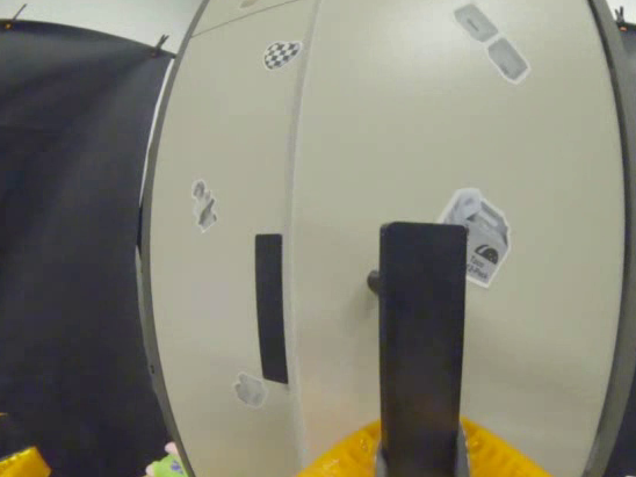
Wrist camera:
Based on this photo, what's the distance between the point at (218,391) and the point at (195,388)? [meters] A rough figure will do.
approximately 0.04 m
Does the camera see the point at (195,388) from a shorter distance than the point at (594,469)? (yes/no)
no
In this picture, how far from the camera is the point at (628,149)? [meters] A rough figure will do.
approximately 0.18 m
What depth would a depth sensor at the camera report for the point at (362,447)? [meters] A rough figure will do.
approximately 0.11 m
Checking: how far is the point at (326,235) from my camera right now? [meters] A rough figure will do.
approximately 0.26 m
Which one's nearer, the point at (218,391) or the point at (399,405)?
the point at (399,405)
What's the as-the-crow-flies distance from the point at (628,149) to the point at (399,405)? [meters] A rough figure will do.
approximately 0.24 m
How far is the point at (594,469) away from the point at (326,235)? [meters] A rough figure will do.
approximately 0.30 m
